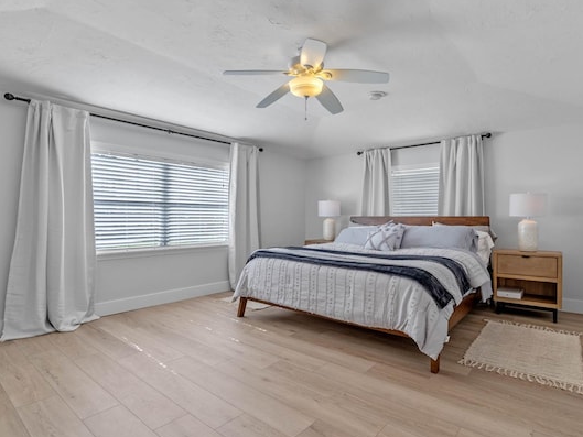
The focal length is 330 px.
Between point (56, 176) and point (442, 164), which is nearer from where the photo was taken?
point (56, 176)

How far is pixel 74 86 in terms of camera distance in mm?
3237

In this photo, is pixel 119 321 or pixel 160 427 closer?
pixel 160 427

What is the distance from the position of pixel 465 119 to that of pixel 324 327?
2.93 m

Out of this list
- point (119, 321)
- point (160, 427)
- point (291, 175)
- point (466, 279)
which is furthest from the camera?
point (291, 175)

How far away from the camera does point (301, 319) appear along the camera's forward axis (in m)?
3.54

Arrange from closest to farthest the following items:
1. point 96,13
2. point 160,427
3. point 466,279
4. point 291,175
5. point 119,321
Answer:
point 160,427 → point 96,13 → point 466,279 → point 119,321 → point 291,175

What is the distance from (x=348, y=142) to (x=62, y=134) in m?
3.58

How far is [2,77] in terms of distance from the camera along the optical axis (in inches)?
119

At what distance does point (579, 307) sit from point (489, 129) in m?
2.31

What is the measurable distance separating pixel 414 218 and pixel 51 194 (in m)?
4.27

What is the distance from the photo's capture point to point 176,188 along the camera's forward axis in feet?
15.1

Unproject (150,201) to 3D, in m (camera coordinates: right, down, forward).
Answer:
(-1.76, -0.21, 4.34)

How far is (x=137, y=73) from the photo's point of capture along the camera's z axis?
3.09 m

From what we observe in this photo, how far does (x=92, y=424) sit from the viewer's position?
1823 millimetres

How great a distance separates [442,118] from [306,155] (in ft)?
8.47

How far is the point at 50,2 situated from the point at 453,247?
4.02m

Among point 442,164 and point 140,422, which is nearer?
point 140,422

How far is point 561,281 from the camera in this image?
3.18 metres

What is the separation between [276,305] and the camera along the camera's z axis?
11.0 feet

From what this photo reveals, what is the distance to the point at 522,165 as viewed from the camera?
13.0ft

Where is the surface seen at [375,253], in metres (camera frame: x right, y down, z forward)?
(0.91, 0.38, 3.52)

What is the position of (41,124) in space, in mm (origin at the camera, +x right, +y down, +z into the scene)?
(-2383, -897, 3385)
